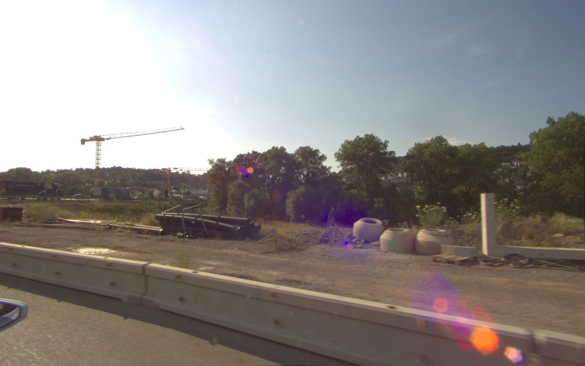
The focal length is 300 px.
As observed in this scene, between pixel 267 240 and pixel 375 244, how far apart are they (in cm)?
432

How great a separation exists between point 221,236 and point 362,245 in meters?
6.65

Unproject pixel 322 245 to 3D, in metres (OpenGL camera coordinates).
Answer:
(1.23, -2.24, -12.27)

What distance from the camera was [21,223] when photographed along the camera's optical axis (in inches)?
794

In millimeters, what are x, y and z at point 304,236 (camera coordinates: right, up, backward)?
(511, -2058, -13472)

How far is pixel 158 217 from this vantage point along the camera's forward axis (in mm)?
16703

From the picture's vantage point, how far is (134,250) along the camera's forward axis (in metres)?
10.5

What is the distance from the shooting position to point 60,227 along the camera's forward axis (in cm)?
1864

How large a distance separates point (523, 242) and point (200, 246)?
11253mm

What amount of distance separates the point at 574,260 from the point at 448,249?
10.2 ft

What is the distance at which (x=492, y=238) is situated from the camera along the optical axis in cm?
889

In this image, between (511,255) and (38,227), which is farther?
(38,227)

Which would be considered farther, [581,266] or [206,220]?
[206,220]

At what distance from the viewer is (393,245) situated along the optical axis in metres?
10.6

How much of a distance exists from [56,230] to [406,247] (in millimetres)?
18343

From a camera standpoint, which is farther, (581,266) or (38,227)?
(38,227)

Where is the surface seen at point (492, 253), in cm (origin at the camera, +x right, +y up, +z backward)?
(591, -184, -885)

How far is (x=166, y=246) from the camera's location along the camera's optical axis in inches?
453

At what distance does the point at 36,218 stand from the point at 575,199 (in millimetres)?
103157

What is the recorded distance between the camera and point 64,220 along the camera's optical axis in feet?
67.6

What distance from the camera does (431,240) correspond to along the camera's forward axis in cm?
989

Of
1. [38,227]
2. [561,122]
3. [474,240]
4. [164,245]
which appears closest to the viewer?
[474,240]

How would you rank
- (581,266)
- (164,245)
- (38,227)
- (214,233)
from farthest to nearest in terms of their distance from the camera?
1. (38,227)
2. (214,233)
3. (164,245)
4. (581,266)
